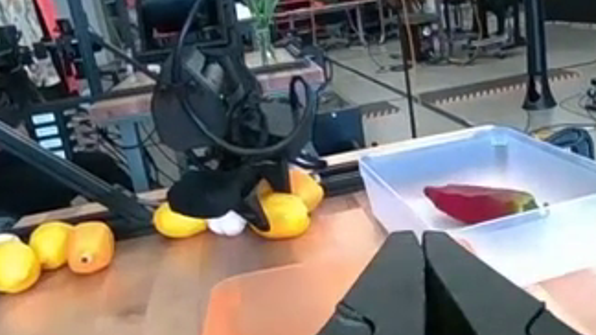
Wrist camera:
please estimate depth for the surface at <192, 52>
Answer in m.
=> I'd say 0.520 metres.
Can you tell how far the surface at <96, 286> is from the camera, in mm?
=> 643 millimetres from the camera.
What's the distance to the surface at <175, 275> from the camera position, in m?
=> The surface at <175, 275> sits about 0.637 metres away.
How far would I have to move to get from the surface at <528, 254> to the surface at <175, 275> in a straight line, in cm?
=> Roughly 35.7 centimetres in a straight line.
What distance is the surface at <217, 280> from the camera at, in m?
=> I'd estimate 0.603 metres.
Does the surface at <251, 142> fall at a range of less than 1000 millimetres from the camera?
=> Yes.
